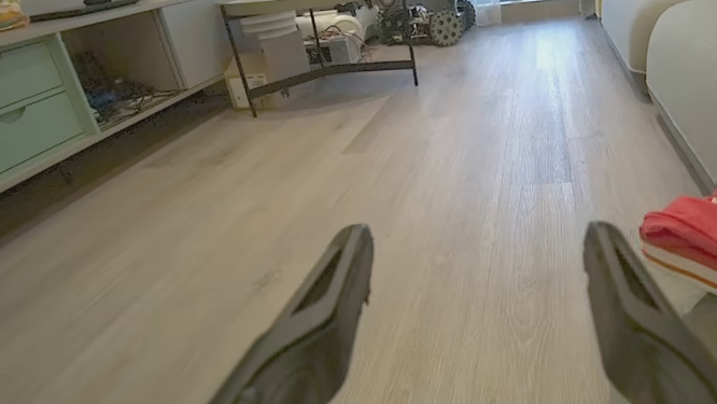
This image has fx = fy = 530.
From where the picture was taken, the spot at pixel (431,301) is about 99 cm away.
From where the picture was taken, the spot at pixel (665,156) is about 126 cm away.
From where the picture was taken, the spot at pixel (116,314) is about 121 cm away.
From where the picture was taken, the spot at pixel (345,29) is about 297 cm away.
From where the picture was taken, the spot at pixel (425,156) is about 161 cm away.
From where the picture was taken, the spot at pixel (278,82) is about 234 cm away.
